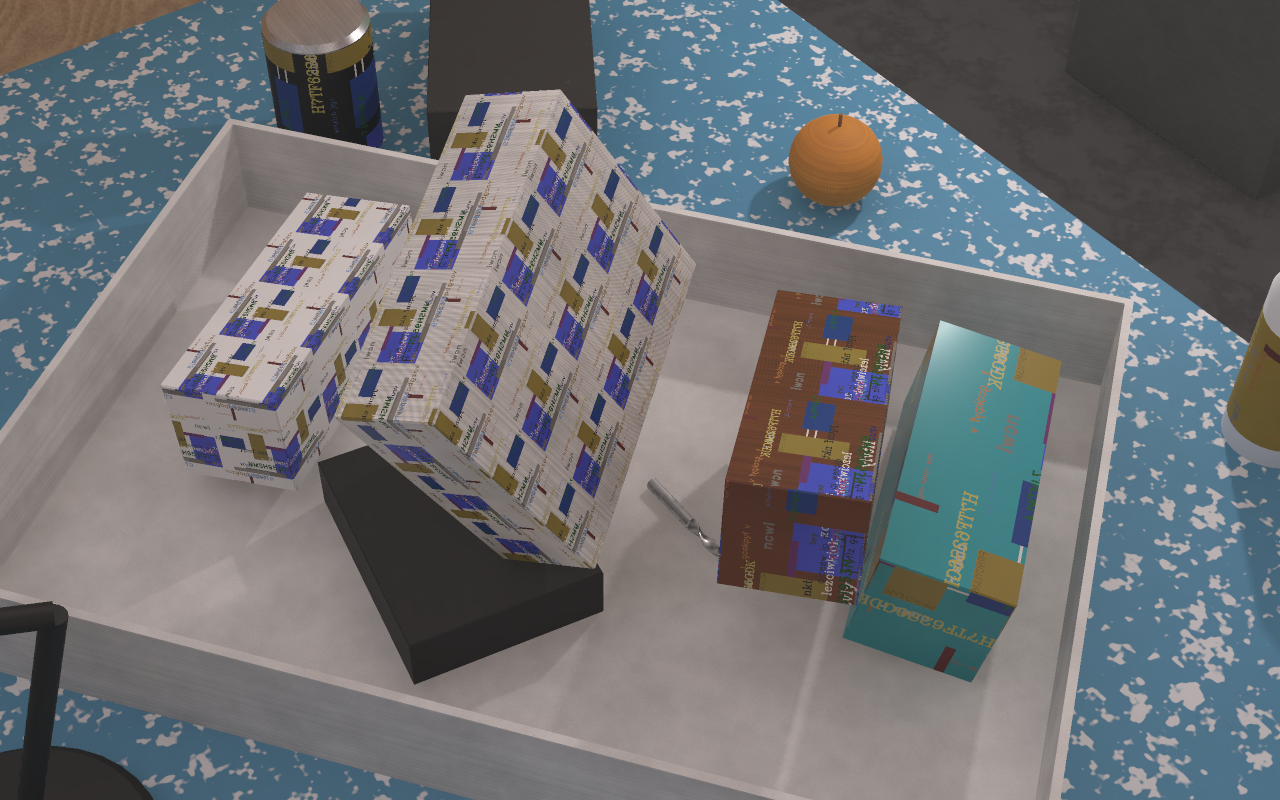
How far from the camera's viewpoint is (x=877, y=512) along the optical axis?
40.52 inches

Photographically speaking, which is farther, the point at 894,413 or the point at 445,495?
the point at 894,413

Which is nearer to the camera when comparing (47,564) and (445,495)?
(445,495)

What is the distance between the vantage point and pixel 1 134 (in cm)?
130.0

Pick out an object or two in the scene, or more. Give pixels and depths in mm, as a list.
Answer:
- box (809,449): 914 mm

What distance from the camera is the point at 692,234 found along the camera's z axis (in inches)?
45.05

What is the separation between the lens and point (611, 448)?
0.964m

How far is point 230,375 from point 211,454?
0.176 ft

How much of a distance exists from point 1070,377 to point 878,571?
275 mm

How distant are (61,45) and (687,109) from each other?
48.2 centimetres

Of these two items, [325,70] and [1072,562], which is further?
[325,70]

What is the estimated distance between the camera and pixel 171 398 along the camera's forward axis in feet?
3.332

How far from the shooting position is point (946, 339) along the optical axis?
1040mm

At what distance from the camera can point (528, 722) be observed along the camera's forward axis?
3.141ft

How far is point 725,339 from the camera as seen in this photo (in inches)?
45.68

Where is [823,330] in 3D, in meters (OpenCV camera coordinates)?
(0.104, -0.039, 1.011)

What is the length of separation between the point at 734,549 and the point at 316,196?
0.405m

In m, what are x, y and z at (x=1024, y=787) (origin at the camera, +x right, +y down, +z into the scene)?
(0.201, 0.203, 0.934)
